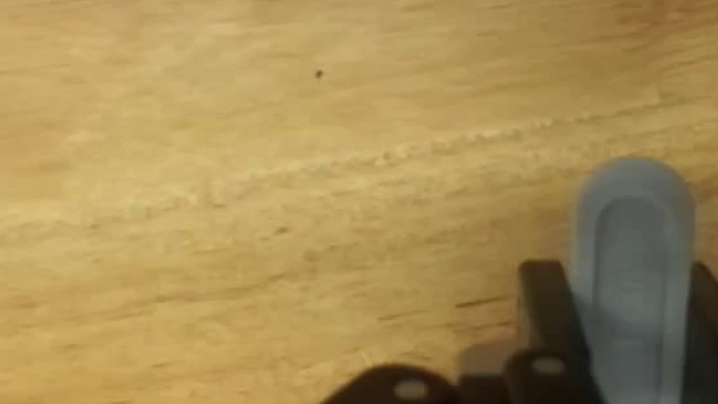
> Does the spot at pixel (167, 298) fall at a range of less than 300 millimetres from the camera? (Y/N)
Y
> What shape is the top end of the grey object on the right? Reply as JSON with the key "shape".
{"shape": "rounded"}
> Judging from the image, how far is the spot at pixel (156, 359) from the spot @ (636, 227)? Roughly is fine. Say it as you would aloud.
One hundred thirty-four millimetres
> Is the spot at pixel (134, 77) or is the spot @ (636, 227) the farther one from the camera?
The spot at pixel (134, 77)
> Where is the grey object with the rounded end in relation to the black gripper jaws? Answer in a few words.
Between the black jaws
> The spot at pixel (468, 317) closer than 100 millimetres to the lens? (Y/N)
N
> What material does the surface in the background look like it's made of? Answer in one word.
Wood
